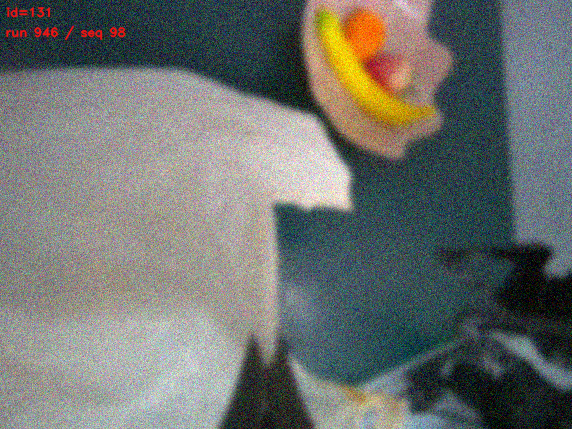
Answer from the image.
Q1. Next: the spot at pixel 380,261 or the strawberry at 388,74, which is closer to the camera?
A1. the strawberry at 388,74

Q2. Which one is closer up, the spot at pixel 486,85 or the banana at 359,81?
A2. the banana at 359,81

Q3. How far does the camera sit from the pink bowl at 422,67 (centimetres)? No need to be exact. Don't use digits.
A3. thirty-seven centimetres

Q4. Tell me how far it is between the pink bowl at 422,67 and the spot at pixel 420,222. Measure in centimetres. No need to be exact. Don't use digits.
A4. twenty-three centimetres

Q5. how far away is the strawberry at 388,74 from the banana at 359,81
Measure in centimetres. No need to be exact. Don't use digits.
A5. four centimetres

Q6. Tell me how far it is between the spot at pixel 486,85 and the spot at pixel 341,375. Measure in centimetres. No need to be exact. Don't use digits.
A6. fifty-eight centimetres

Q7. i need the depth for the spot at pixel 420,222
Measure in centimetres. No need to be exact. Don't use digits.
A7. forty-four centimetres

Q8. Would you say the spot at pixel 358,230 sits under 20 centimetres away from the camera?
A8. nope

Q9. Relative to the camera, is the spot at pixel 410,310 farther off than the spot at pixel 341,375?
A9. yep

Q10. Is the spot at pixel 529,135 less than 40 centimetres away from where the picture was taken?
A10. nope

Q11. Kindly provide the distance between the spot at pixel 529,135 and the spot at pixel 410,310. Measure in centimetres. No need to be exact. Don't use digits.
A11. forty-four centimetres

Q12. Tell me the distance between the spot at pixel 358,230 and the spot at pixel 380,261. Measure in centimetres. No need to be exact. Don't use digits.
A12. seven centimetres

